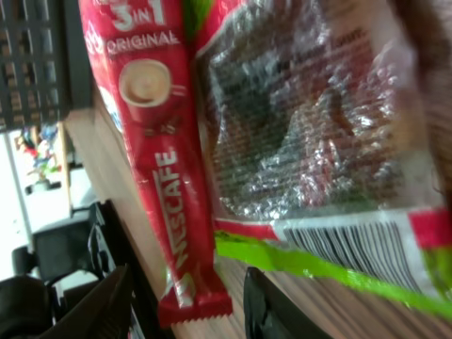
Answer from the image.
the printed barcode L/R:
Right
